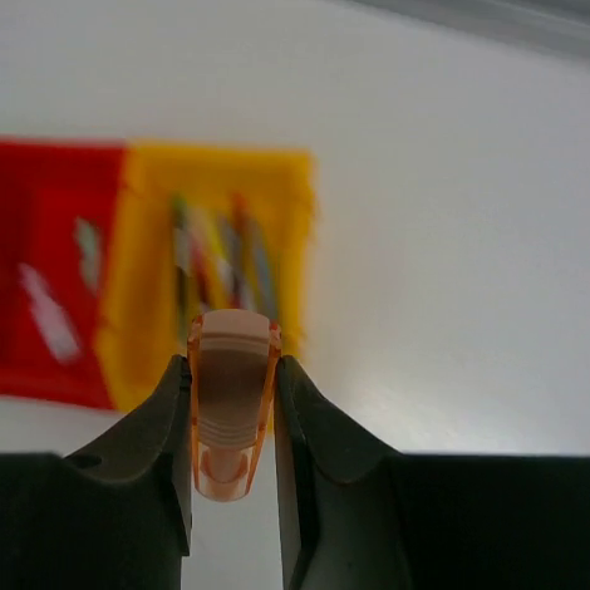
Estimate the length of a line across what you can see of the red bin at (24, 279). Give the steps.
Real size ≈ 18.0 cm
Opposite edges: (19, 395), (31, 142)
Apparent size = √((31 - 19)² + (395 - 142)²) = 253 px
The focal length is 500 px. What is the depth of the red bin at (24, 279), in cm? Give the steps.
Depth = focal length × real size / apparent size = 500 × 18.0 / 253 = 35.6 cm
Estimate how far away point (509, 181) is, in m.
0.358
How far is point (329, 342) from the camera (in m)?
0.354
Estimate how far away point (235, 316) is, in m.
0.127
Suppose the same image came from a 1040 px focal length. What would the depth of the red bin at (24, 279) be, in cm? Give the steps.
Depth = focal length × real size / apparent size = 1040 × 18.0 / 253 = 74.0 cm
